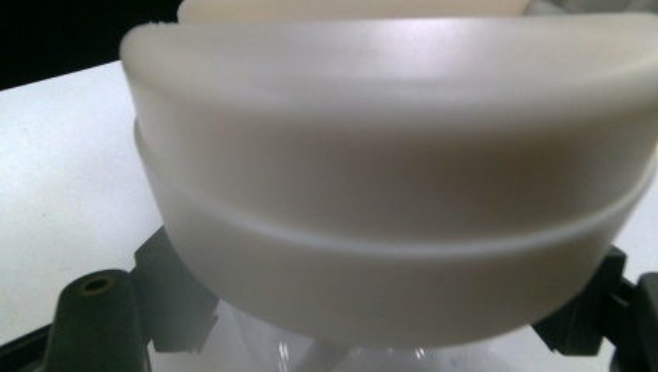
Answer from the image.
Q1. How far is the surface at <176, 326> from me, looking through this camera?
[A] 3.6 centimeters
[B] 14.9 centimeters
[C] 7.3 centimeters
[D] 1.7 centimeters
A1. [C] 7.3 centimeters

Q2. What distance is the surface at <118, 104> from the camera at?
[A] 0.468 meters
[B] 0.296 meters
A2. [B] 0.296 meters

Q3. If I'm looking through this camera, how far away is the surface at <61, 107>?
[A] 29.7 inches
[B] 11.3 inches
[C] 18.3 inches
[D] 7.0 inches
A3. [B] 11.3 inches

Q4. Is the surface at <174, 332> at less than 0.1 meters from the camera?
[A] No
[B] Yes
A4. [B] Yes

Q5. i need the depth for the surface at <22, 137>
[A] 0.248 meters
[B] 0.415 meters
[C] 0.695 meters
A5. [A] 0.248 meters

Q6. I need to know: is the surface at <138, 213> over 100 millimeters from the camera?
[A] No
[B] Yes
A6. [B] Yes

